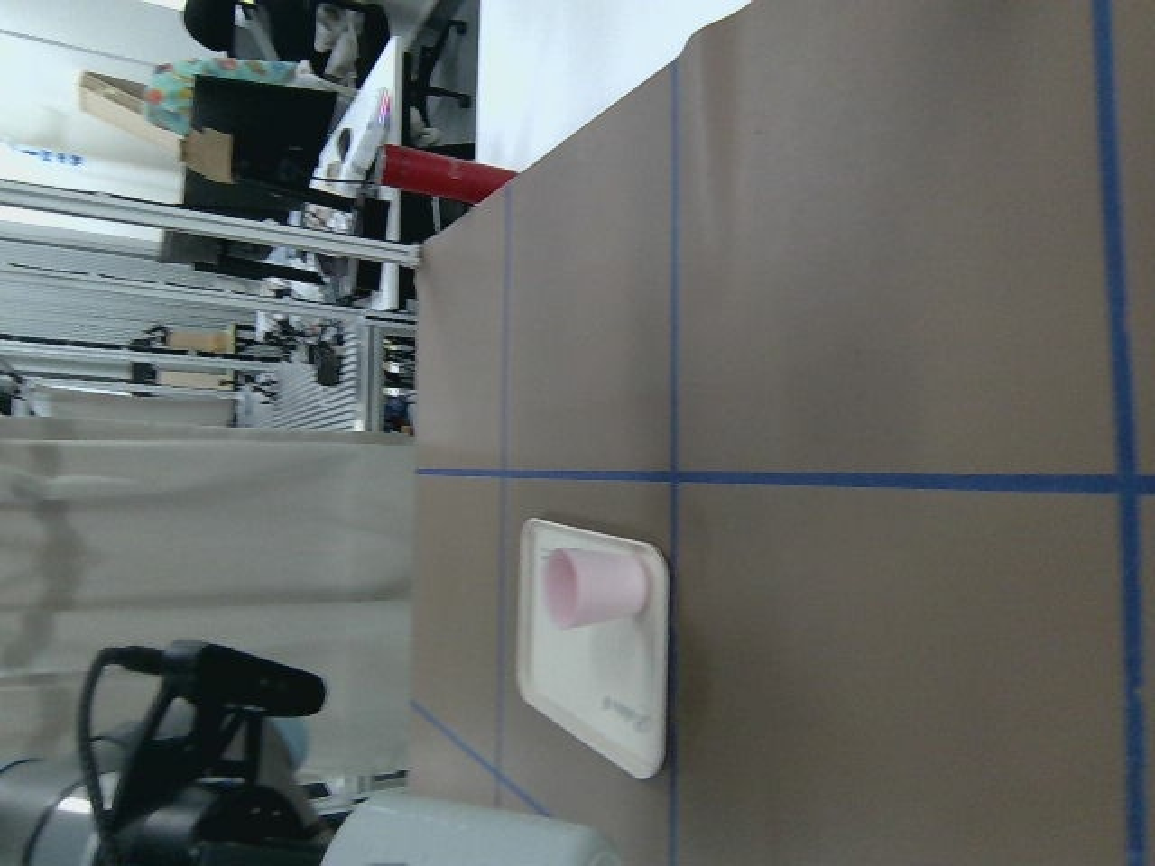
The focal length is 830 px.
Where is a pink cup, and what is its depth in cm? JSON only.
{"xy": [591, 585], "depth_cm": 75.6}
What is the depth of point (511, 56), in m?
1.41
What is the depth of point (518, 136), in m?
1.37
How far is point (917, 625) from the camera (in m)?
0.53
